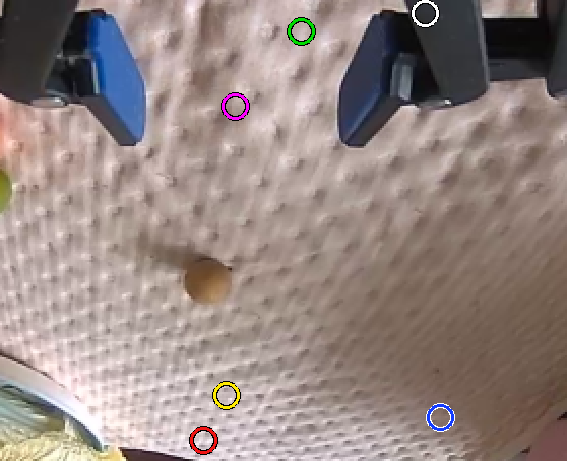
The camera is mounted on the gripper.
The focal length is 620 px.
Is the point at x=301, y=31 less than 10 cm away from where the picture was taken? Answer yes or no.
No.

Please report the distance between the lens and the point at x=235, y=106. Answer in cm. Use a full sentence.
The z-distance from the camera to the point at x=235, y=106 is 24.4 cm.

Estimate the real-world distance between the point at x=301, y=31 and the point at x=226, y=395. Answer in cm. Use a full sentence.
In the real scene, the point at x=301, y=31 and the point at x=226, y=395 are separated by 30.2 cm, point to point.

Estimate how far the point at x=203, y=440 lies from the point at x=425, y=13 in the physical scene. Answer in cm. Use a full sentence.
The real-world distance between the point at x=425, y=13 and the point at x=203, y=440 is approximately 49.4 cm.

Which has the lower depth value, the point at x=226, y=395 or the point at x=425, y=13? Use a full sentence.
Between the point at x=226, y=395 and the point at x=425, y=13, the one more in the foreground is the point at x=425, y=13.

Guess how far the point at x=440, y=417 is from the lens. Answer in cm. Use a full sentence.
In this image, the depth of the point at x=440, y=417 is roughly 43.6 cm.

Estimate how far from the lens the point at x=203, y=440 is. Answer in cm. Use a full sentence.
In this image, the depth of the point at x=203, y=440 is roughly 51.5 cm.

